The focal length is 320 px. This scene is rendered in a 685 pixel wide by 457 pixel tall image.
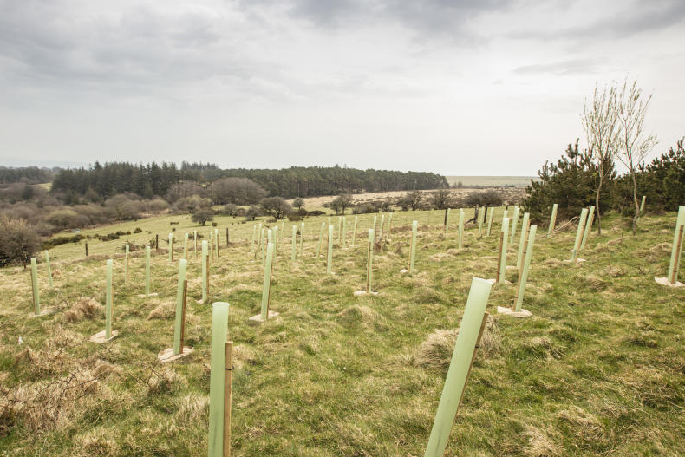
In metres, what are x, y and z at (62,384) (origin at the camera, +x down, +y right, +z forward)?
(2.20, -3.93, 4.08)

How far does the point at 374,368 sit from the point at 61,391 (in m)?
4.58

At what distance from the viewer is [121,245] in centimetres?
3211

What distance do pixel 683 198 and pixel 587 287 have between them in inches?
496

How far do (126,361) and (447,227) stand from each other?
21.3 metres

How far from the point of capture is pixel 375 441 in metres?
3.52

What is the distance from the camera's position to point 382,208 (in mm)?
53213

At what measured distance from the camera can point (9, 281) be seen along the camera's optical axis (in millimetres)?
16058

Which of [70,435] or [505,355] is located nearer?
[70,435]

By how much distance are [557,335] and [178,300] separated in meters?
6.58

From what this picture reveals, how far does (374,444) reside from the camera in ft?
11.4

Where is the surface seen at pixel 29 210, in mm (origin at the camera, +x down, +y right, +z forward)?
(-3503, -62564, 59254)

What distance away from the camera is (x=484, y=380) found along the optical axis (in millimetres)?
4624

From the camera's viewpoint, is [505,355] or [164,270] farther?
[164,270]

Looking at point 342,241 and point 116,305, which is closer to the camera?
point 116,305

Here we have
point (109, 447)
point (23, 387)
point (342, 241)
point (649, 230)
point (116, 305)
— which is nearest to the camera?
point (109, 447)

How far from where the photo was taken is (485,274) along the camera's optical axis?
10654mm

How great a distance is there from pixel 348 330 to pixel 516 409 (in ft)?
12.3

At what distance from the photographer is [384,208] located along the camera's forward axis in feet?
174

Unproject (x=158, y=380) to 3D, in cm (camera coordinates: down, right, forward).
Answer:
(239, -289, 467)

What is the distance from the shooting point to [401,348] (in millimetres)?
6239

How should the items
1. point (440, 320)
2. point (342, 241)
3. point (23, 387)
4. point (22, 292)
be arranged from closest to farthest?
point (23, 387) < point (440, 320) < point (22, 292) < point (342, 241)

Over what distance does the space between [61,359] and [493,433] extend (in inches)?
272
